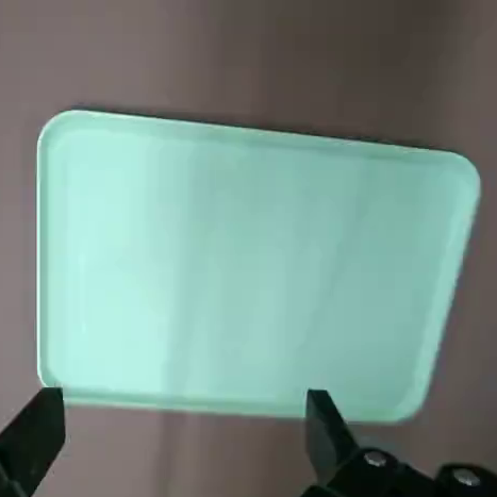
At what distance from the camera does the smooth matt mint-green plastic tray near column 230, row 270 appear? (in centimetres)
Around 38.4 cm
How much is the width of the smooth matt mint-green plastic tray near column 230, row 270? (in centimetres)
Around 27.5 cm
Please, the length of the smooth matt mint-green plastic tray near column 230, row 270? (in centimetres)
Around 39.3 cm
